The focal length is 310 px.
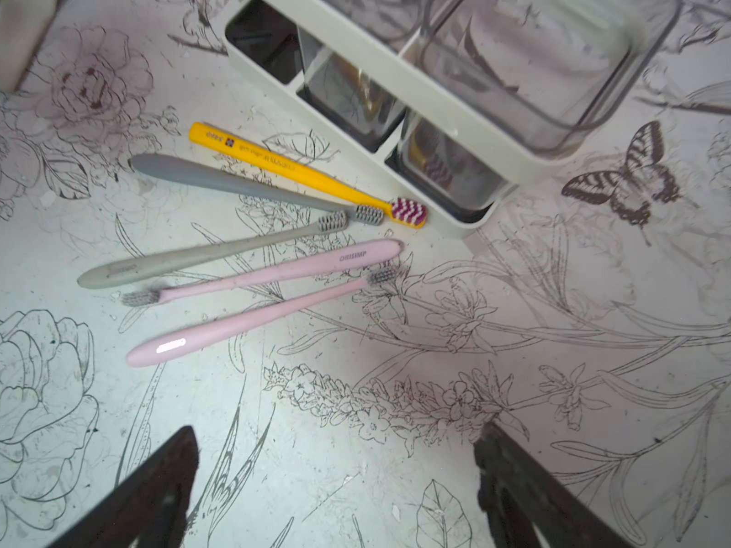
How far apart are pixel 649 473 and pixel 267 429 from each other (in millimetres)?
237

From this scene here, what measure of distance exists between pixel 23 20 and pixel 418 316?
36.8cm

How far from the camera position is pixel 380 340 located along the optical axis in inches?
8.14

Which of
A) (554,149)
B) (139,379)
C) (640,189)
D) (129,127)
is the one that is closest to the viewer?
(554,149)

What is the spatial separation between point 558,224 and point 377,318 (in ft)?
0.46

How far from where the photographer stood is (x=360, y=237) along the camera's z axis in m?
0.22

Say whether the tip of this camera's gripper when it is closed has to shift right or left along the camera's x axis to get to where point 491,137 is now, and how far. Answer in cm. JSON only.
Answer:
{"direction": "right", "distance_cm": 5.9}

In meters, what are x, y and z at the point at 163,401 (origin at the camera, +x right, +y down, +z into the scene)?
(-0.132, 0.077, 0.190)

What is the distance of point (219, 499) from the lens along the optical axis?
18.5cm

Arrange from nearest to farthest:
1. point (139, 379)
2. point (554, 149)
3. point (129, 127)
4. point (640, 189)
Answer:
point (554, 149) → point (139, 379) → point (129, 127) → point (640, 189)

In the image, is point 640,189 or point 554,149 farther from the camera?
point 640,189

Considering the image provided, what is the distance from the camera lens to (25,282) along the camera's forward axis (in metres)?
0.19

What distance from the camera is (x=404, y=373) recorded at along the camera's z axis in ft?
0.67

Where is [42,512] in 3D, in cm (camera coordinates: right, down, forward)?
(-20.0, 13.8, 17.5)

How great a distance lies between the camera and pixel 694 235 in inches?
9.25

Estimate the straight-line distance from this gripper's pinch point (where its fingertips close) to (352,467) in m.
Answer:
0.12

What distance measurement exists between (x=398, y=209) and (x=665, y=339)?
0.19 m

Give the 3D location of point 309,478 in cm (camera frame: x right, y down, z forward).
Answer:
(-3.6, 11.9, 19.1)

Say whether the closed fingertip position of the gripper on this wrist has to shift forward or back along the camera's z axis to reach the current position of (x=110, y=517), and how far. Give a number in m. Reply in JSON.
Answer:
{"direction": "back", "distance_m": 0.037}

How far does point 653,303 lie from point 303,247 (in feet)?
0.78

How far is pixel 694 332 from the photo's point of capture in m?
0.22

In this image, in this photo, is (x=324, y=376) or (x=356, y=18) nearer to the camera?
(x=356, y=18)

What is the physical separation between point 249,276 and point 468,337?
5.98 inches

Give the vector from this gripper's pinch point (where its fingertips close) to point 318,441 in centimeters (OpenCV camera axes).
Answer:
(-2.2, 5.0, 9.9)

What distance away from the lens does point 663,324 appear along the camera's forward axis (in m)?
0.22

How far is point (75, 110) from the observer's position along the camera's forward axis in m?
0.21
